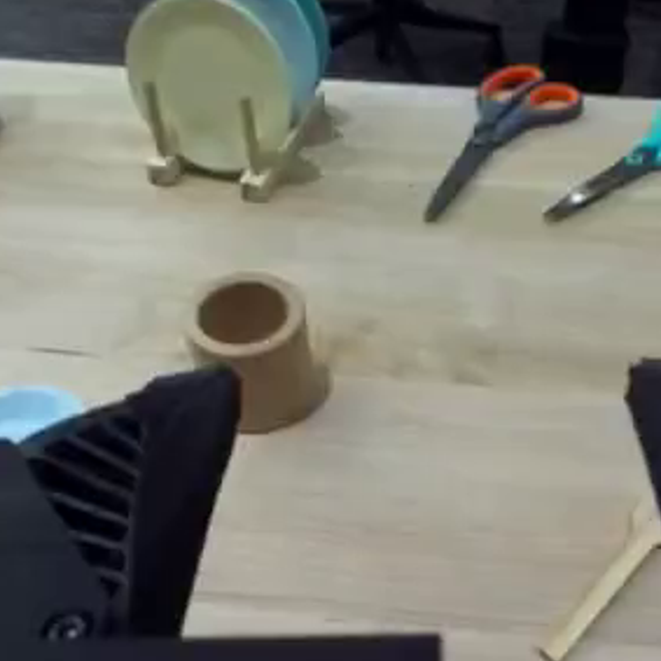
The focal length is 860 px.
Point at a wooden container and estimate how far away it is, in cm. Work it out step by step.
Location: (251, 346)
Endpoints: (230, 276), (284, 425)
Size in the image = sqrt((284 - 230)**2 + (425 - 276)**2) = 158 px
Actual size ~ 7.9 cm
Distance = focal length * actual size / size in the image = 860 * 7.9 / 158 = 43.0 cm
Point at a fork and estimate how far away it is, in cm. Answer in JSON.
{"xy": [606, 582], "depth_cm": 37.2}
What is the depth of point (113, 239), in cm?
53.8
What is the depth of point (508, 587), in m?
0.374
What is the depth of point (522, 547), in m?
0.388
